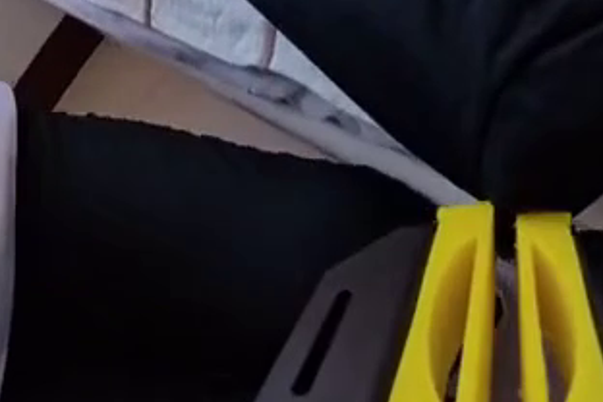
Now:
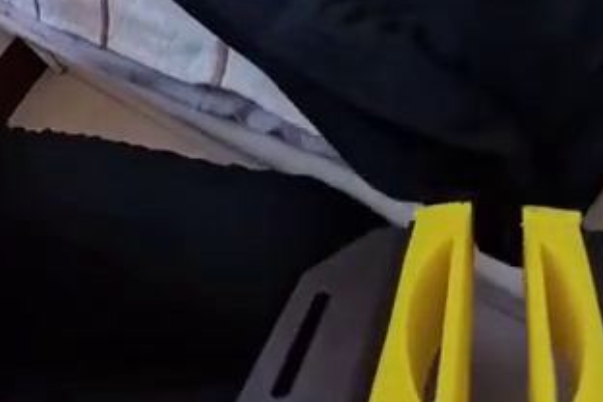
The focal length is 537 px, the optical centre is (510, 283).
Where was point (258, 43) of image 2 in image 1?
[306, 23]
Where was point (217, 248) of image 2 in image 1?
[268, 247]
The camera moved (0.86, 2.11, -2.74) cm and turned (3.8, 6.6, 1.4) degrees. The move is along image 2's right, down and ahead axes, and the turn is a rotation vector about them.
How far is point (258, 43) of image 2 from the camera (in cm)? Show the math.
Same point in image 1: (306, 23)
Lens distortion: too large to triangulate
Estimated depth: about 24.9 cm
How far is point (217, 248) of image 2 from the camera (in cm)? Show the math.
Same point in image 1: (268, 247)
Lens distortion: too large to triangulate
Estimated depth: about 26.8 cm
